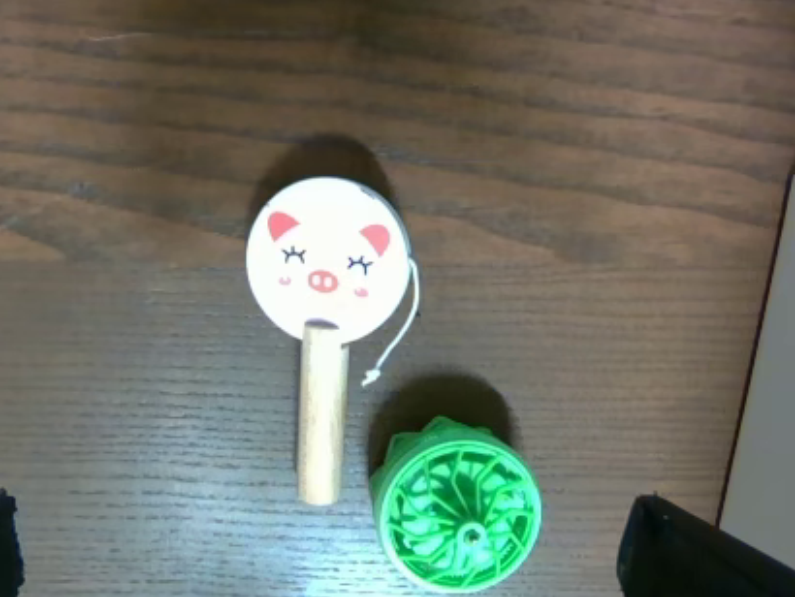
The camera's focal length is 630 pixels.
To be level with the wooden handle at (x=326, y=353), the gripper must still advance 9.5 cm.
The depth of the round green ridged toy is 19.1 cm.
Relative to the jaws, the side-to-side position of the wooden handle is 0.5 cm right.
